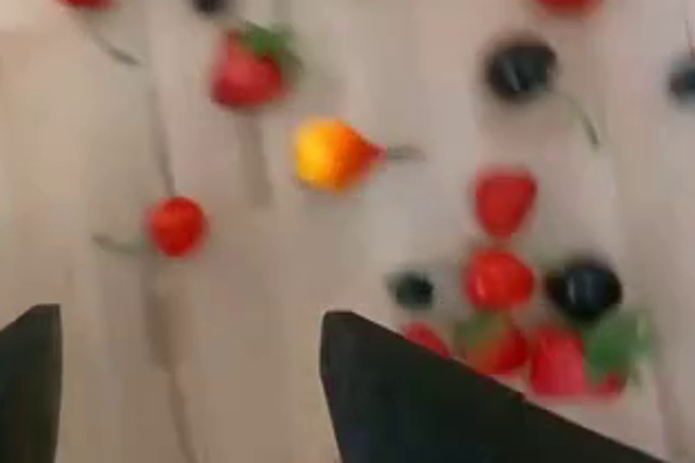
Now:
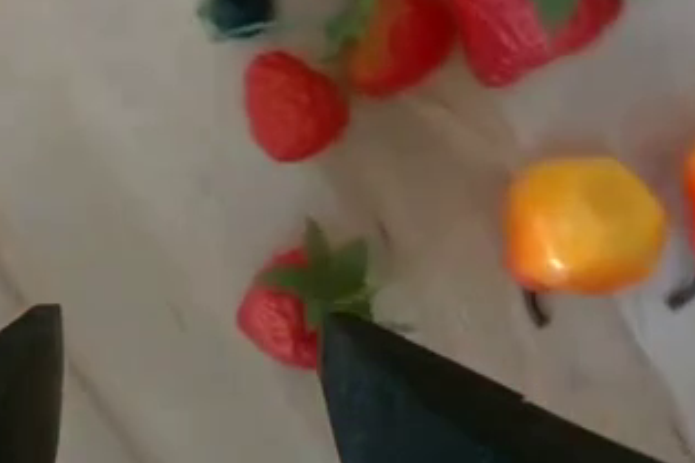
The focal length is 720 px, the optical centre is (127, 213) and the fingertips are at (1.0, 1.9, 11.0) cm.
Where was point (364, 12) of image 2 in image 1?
[486, 328]
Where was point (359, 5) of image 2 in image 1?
[485, 323]
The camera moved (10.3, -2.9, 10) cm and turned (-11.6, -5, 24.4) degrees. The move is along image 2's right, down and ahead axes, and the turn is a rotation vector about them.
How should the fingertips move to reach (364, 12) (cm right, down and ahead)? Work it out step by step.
In image 1: (486, 328)
Lens distortion: small
Corrected for the turn = (486, 328) rotated by (11.6, 5, -24.4) degrees = (556, 6)
Parallax in x = 556 - 364 = 192 px
Pixels from centre = 556 - 127 = 429 px
Depth = (focal length * move right - pixels from centre * move ahead) / parallax = (720 * 10.3 - 429 * 10) / 192 = (7416 - 4290) / 192 = 3126 / 192 = 16.3 cm
Right of the camera = (x - centre x) * depth / focal length = (364 - 127) * 16.3 / 720 = 5.4 cm
Down from the camera = (y - centre y) * depth / focal length = (12 - 213) * 16.3 / 720 = -4.6 cm
From the fingertips = (right, down, depth) - fingertips = (5.4, -4.6, 16.3) - (1.0, 1.9, 11.0) = (4.4, -6.5, 5.3) cm
Between the fingers? no
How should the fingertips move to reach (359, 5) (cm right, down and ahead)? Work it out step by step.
In image 1: (485, 323)
Lens distortion: small
Corrected for the turn = (485, 323) rotated by (11.6, 5, -24.4) degrees = (553, 1)
Parallax in x = 553 - 359 = 194 px
Pixels from centre = 553 - 127 = 426 px
Depth = (focal length * move right - pixels from centre * move ahead) / parallax = (720 * 10.3 - 426 * 10) / 194 = (7416 - 4260) / 194 = 3156 / 194 = 16.3 cm
Right of the camera = (x - centre x) * depth / focal length = (359 - 127) * 16.3 / 720 = 5.3 cm
Down from the camera = (y - centre y) * depth / focal length = (5 - 213) * 16.3 / 720 = -4.7 cm
From the fingertips = (right, down, depth) - fingertips = (5.3, -4.7, 16.3) - (1.0, 1.9, 11.0) = (4.3, -6.6, 5.3) cm
Between the fingers? no
